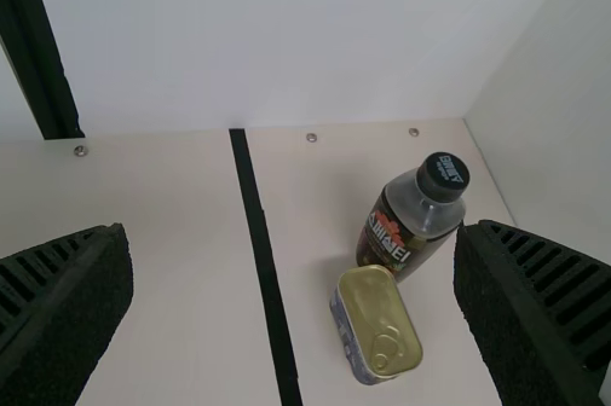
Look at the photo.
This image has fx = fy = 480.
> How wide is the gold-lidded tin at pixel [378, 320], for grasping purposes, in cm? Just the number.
6.4
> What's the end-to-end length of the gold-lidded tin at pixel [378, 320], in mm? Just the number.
101
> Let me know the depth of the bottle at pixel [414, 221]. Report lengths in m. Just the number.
0.395
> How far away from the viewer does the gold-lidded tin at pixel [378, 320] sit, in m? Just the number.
0.422
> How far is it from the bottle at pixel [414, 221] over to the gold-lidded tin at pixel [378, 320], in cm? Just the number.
9.7
